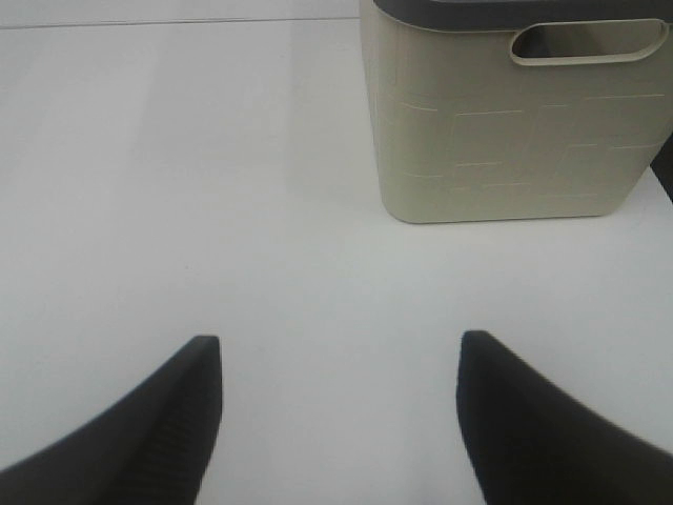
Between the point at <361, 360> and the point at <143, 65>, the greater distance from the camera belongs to the point at <143, 65>.
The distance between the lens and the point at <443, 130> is 367mm.
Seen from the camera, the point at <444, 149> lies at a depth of 382mm.
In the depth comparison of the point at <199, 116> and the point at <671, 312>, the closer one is the point at <671, 312>.
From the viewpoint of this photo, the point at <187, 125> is 550mm away.
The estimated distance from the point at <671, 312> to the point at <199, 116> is 466mm.
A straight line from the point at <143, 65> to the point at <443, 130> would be 412mm long.
